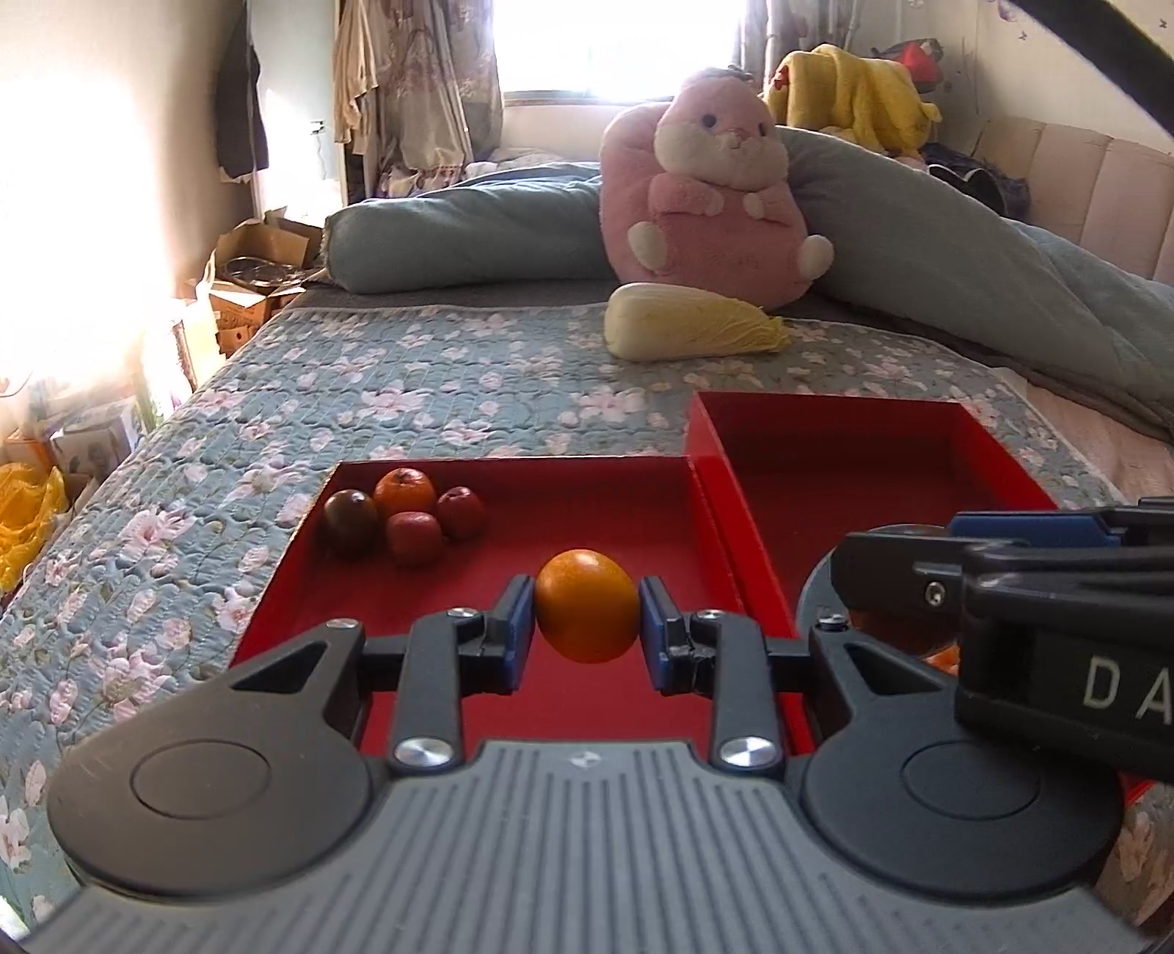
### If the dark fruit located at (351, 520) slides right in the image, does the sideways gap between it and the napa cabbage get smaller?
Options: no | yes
yes

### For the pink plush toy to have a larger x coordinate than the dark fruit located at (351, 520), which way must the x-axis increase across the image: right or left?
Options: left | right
right

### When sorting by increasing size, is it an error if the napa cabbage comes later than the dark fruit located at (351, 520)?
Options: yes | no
no

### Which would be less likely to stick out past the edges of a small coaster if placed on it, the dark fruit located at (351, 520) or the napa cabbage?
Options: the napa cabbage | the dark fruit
the dark fruit

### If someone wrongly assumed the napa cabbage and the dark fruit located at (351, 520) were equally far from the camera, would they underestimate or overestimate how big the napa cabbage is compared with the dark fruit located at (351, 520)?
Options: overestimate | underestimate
underestimate

